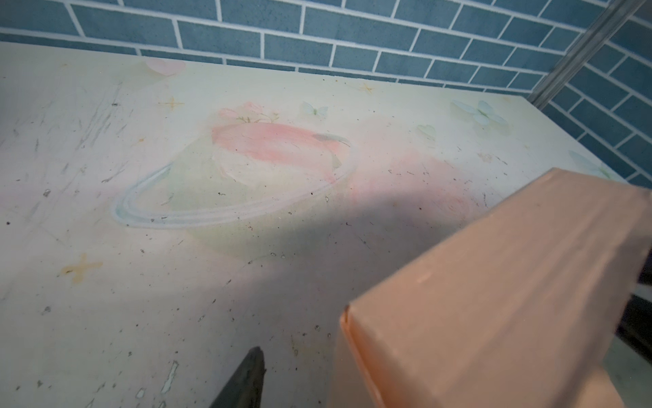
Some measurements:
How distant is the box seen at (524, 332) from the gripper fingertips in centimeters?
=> 7.0
